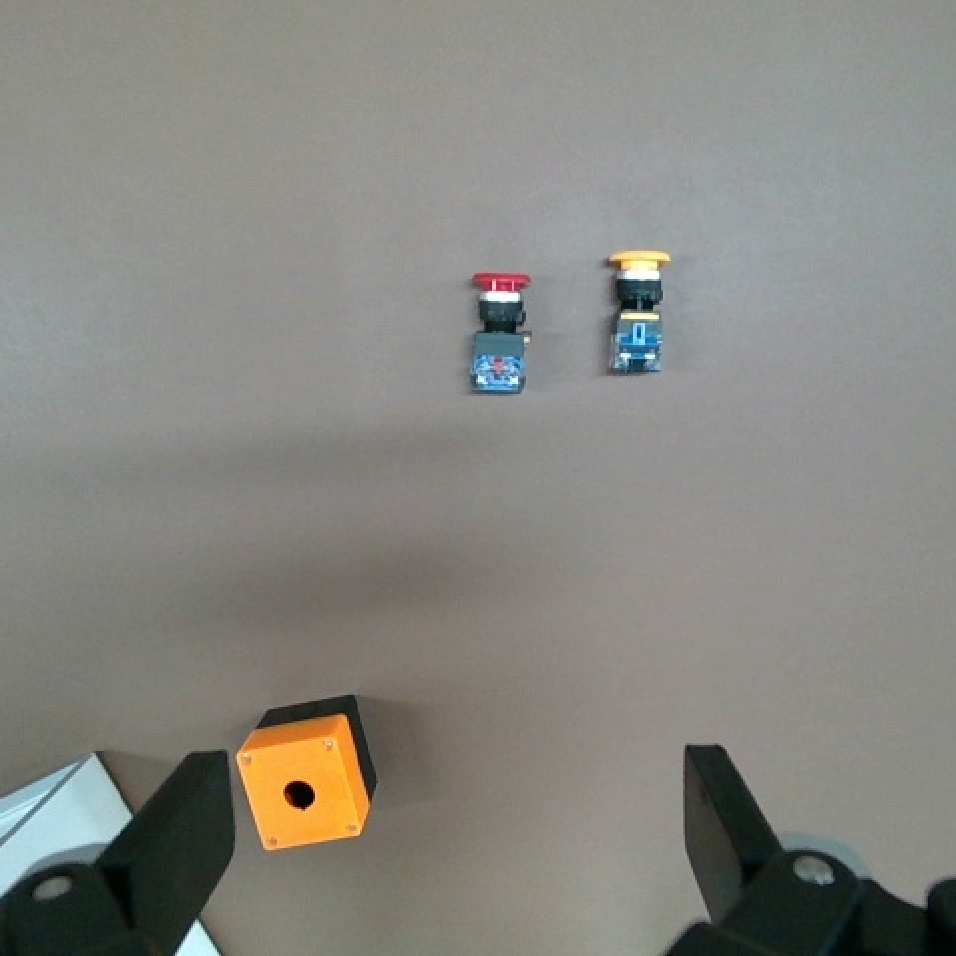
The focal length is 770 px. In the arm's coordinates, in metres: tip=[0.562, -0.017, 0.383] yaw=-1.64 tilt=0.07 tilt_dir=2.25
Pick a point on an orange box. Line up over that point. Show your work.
Orange box: pixel (307, 767)
Where the gripper would land: (517, 473)
Error right in the picture ≈ -0.145 m
Error up in the picture ≈ -0.194 m
Picture right, in the arm's axes = (cos(yaw), sin(yaw)) = (cos(-1.64), sin(-1.64)) = (-0.069, -0.998)
Picture up, in the arm's axes = (-sin(yaw), cos(yaw)) = (0.998, -0.069)
Move = error right * picture right + error up * picture up = -0.145 * (-0.069, -0.998) + (-0.194) * (0.998, -0.069) = (-0.184, 0.158) m
New position = tip + move = (0.562, -0.017) + (-0.184, 0.158) = (0.378, 0.141) m
Distance to move = sqrt((-0.184)^2 + 0.158^2) = 0.243 m
Already lined up (within 0.02 m)? 0.243 >= 0.02, so no
